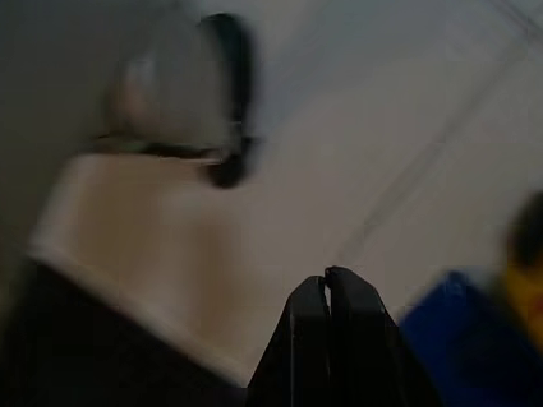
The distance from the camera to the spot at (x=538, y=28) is twenty-one inches.
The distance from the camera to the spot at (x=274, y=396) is three inches.
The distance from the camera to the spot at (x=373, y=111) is twenty-three inches.
